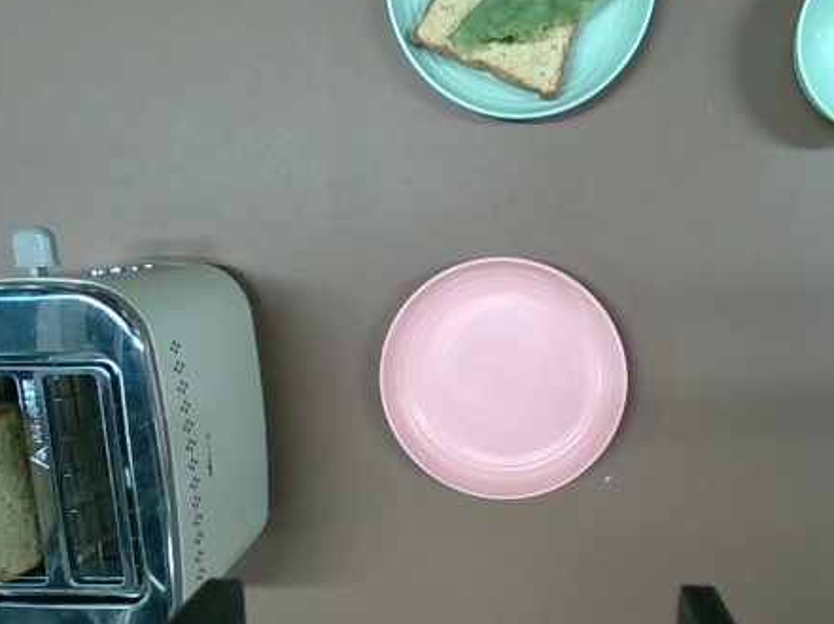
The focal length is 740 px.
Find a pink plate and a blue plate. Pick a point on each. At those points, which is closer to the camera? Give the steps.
Pink plate: pixel (505, 379), depth: about 60.8 cm
Blue plate: pixel (609, 36), depth: about 54.4 cm
Depths: 54.4 < 60.8
Closer to the camera: blue plate
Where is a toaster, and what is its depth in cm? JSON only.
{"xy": [127, 364], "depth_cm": 43.9}
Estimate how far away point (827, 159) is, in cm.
56.5
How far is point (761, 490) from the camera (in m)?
0.615
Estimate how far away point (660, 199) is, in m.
0.577
